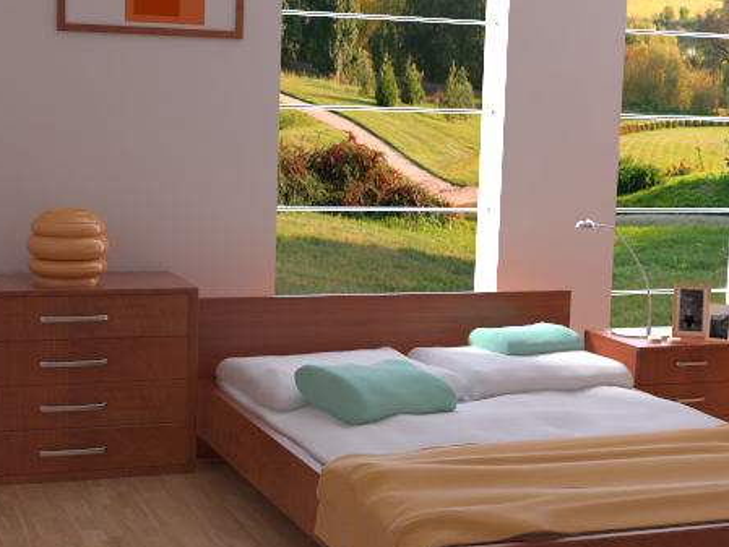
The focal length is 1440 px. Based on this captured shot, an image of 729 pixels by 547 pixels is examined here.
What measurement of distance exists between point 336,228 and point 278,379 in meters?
3.14

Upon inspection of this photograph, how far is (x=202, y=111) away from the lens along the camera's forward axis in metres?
5.03

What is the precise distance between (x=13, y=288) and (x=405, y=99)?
339 centimetres

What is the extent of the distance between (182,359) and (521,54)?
1793 mm

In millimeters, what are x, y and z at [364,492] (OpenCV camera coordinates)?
(0, 531, 3485)

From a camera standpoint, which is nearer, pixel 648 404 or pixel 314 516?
pixel 314 516

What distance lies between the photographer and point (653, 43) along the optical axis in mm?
7673

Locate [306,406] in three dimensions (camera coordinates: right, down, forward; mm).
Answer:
(-178, 404, 4373)

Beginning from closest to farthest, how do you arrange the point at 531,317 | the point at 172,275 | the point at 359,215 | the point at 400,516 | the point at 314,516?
the point at 400,516 → the point at 314,516 → the point at 172,275 → the point at 531,317 → the point at 359,215

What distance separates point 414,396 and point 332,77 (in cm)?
339

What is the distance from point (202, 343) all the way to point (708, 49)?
3.95 m

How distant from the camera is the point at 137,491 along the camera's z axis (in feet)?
14.9

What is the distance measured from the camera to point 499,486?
3526 mm

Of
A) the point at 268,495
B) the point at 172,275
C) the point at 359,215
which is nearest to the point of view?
the point at 268,495

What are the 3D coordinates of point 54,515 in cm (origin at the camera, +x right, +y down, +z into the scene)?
(-91, 71, 425)

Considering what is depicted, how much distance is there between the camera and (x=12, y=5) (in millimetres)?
4757

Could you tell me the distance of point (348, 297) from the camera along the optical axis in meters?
5.05

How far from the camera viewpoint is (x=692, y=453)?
387 cm

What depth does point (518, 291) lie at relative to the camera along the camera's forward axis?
5.30 meters

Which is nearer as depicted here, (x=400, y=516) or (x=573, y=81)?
(x=400, y=516)

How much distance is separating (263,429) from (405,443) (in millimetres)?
477

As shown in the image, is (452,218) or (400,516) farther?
(452,218)

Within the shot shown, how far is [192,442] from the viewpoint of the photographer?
15.6 feet
